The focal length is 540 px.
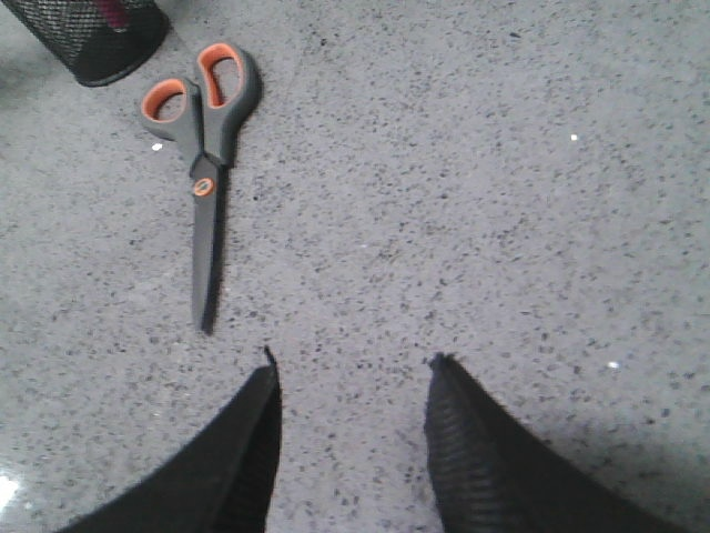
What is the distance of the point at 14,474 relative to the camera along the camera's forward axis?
24.3 cm

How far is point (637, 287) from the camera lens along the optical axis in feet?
0.619

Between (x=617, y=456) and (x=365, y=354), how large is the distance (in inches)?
3.59

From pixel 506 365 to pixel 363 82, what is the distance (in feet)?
0.582

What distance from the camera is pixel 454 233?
0.226 m

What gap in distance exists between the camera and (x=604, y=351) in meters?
0.181

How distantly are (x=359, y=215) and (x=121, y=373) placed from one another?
0.131 metres

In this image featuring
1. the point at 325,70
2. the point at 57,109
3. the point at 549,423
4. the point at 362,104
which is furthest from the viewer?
the point at 57,109

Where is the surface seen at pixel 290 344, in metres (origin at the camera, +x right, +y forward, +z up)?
(-0.029, 0.226, -0.037)

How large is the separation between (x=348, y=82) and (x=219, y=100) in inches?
3.33

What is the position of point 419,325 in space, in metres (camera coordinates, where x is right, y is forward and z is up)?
(0.023, 0.210, -0.027)

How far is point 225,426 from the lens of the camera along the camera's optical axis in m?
0.087

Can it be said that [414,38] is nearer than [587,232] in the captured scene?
No

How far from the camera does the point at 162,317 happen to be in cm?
26.0

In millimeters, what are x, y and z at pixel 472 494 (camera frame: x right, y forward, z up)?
(18, 85, -37)

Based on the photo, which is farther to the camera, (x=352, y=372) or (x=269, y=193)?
(x=269, y=193)

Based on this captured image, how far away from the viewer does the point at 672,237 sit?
0.193 metres

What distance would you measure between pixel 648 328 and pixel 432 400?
106mm

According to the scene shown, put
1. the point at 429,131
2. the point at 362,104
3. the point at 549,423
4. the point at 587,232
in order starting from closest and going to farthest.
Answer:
1. the point at 549,423
2. the point at 587,232
3. the point at 429,131
4. the point at 362,104

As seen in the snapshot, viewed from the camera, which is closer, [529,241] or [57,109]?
[529,241]

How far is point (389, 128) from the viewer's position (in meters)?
0.272

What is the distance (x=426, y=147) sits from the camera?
257 millimetres

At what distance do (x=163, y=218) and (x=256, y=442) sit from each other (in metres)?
0.233
